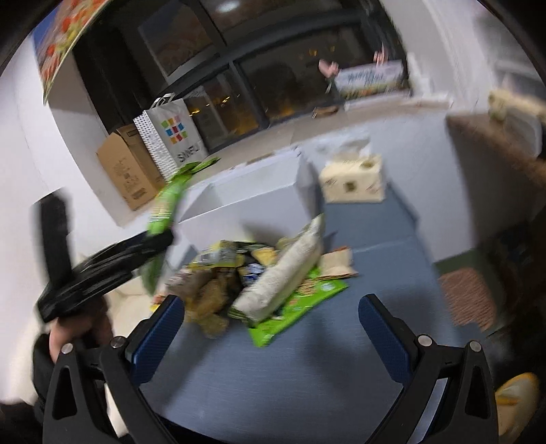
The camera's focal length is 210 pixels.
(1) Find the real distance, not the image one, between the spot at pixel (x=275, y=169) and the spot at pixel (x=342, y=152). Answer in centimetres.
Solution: 19.7 cm.
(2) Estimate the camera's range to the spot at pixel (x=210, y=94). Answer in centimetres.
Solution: 91.4 cm.
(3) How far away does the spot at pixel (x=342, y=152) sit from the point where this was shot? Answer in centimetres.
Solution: 38.4 cm.
